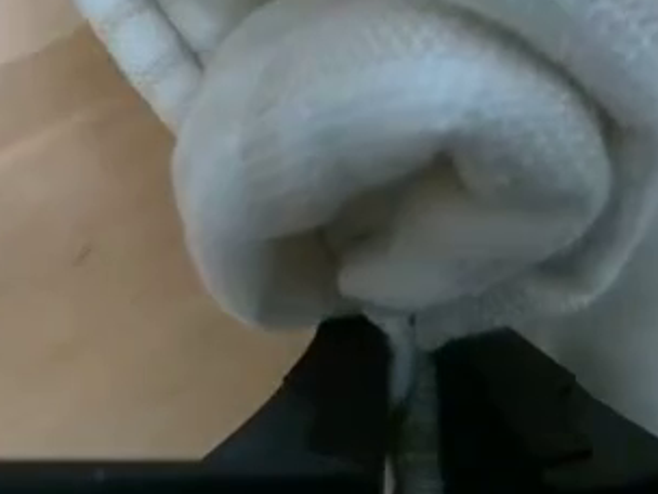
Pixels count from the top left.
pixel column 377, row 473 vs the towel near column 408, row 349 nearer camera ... pixel column 377, row 473
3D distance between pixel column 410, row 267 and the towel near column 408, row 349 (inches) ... 0.5
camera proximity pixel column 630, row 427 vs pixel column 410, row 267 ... pixel column 630, row 427
